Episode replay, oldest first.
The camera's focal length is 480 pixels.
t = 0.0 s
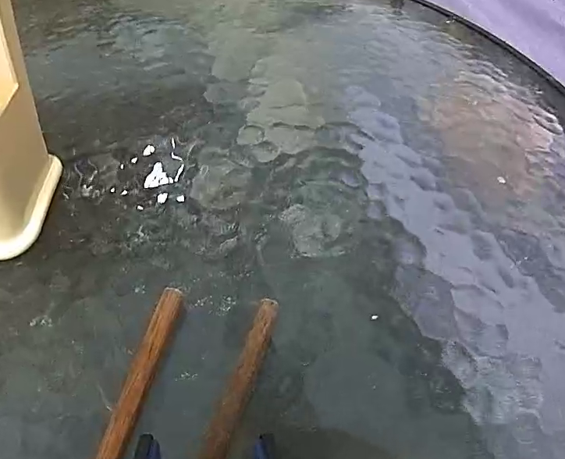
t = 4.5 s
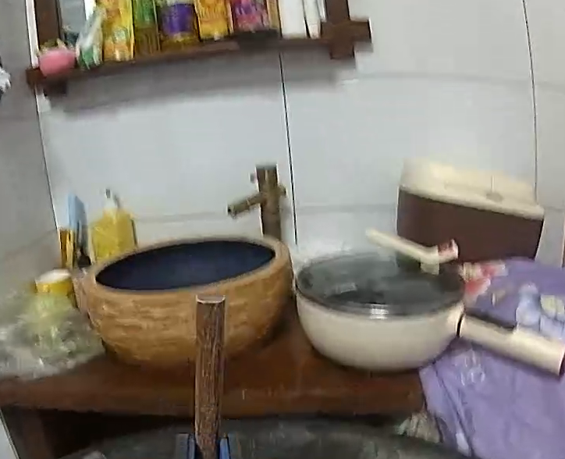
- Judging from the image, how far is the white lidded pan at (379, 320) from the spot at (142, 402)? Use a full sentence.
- distance from the white lidded pan at (379, 320) to the spot at (142, 402) is roughly 0.38m
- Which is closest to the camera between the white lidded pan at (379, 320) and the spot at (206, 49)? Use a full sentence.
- In this photo, of the white lidded pan at (379, 320) and the spot at (206, 49), the one closer to the camera is the white lidded pan at (379, 320).
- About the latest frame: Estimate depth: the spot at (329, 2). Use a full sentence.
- The estimated depth of the spot at (329, 2) from the camera is 0.96m.
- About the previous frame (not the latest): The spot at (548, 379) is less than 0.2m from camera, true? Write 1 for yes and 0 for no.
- 1
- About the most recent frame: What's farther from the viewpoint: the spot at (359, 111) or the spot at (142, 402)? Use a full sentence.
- In terms of distance to the camera, between the spot at (359, 111) and the spot at (142, 402) the larger belongs to the spot at (359, 111).
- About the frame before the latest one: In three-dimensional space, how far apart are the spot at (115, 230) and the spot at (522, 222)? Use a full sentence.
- The actual distance between the spot at (115, 230) and the spot at (522, 222) is close to 0.18m.
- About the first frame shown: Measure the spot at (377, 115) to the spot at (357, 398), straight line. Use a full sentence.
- Measured in 3D, the distance from the spot at (377, 115) to the spot at (357, 398) is 0.16m.
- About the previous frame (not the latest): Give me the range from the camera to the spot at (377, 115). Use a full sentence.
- The photo places the spot at (377, 115) at a depth of 0.25m.
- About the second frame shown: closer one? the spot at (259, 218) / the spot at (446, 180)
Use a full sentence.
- Between the spot at (259, 218) and the spot at (446, 180), the one more in the foreground is the spot at (446, 180).
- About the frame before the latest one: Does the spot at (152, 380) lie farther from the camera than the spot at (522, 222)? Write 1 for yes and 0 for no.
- 0
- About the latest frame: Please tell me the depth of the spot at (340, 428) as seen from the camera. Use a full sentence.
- Relative to the camera, the spot at (340, 428) sits at a depth of 0.59m.
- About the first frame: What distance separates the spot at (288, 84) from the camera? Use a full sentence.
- Seen from the camera, the spot at (288, 84) lies at a depth of 0.27m.
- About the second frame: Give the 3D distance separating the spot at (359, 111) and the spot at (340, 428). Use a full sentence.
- The spot at (359, 111) and the spot at (340, 428) sit about 0.70m from each other.
